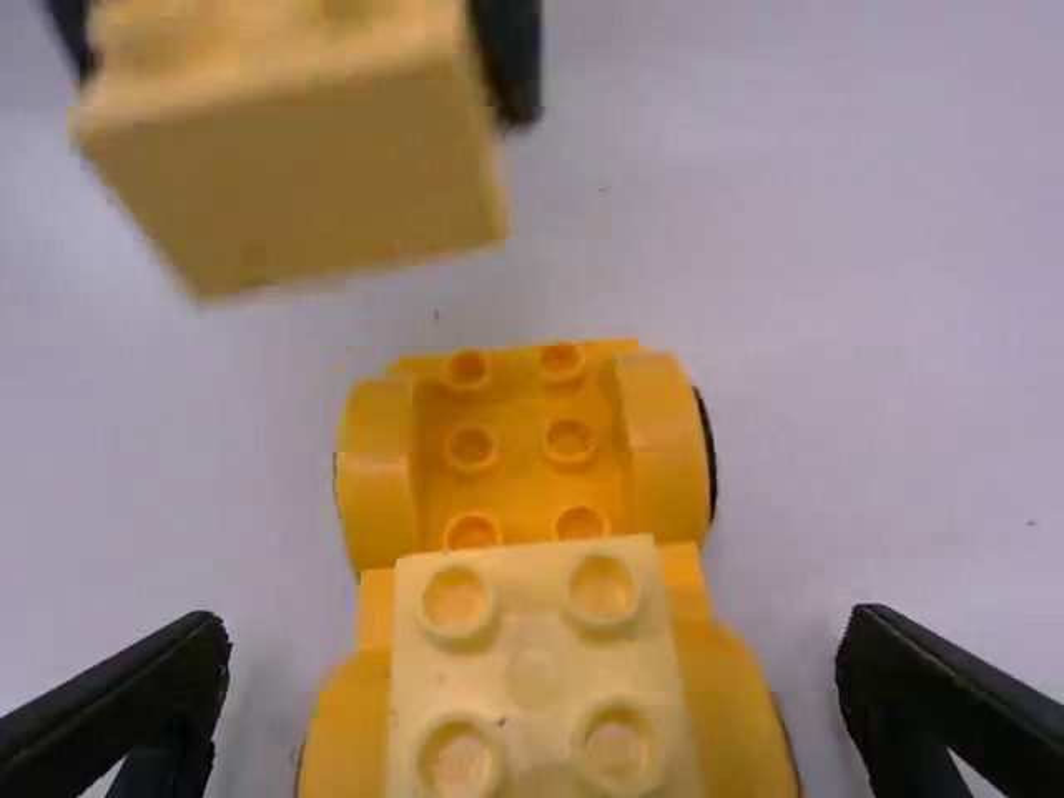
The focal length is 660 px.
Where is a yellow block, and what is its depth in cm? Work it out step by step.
Location: (283, 140)
Edge pixels: (80, 147), (492, 147)
Apparent size = 492 - 80 = 412 px
True size ≈ 3.3 cm
Distance = focal length × true size / apparent size = 660 × 3.3 / 412 = 5.3 cm
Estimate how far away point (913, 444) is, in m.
0.13
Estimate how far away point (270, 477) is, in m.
0.14
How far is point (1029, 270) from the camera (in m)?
0.16
